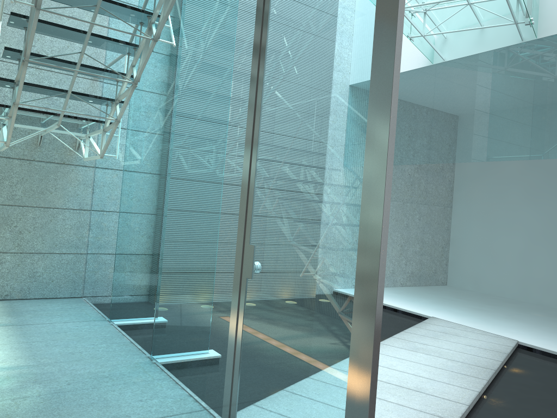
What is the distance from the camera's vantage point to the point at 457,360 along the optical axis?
3.42 metres

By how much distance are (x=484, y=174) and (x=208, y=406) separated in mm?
6036

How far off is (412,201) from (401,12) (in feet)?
19.0

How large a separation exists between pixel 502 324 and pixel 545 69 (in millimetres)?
2474

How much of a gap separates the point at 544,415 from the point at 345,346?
189cm

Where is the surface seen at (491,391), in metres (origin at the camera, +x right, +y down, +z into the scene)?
(1.33, 1.24, 3.01)

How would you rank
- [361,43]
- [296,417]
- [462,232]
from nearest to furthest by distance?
[361,43]
[296,417]
[462,232]

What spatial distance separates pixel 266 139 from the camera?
2016 mm

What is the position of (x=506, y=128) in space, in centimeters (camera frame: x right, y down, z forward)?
(209, -58, 443)

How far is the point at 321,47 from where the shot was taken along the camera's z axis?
176cm

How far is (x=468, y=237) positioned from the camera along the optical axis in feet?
23.7

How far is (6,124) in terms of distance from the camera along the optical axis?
3786 mm

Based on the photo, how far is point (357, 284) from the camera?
1.50m

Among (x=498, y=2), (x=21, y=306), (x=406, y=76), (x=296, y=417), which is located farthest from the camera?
(x=406, y=76)

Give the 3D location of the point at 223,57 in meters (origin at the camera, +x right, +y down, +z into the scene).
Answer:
(-0.28, -0.68, 2.43)

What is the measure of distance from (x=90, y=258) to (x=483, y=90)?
13.2 feet

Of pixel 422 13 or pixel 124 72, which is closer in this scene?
pixel 124 72

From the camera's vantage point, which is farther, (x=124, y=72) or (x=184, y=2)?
(x=124, y=72)

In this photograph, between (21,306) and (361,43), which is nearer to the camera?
(361,43)

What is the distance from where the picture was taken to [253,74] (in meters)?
2.14

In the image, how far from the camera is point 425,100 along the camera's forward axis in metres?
5.23

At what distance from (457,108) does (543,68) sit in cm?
88

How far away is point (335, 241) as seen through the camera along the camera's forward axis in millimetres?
1600
